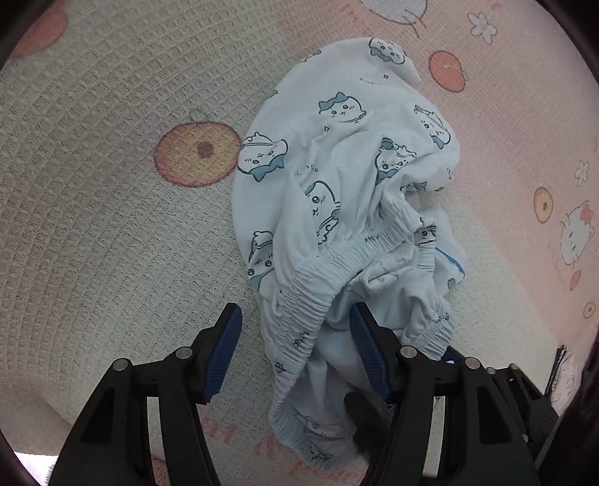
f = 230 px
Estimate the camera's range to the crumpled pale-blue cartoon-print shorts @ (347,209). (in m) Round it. Its depth is about 0.12 metres.
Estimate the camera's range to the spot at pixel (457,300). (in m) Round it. Its depth is about 0.18 metres.
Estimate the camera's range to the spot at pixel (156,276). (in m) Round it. Its depth is about 0.13 metres.
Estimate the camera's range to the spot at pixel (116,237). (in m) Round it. Its depth is about 0.12 metres.
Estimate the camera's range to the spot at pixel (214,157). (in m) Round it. Its depth is about 0.15 metres.
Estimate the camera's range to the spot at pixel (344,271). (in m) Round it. Its depth is about 0.10 metres.
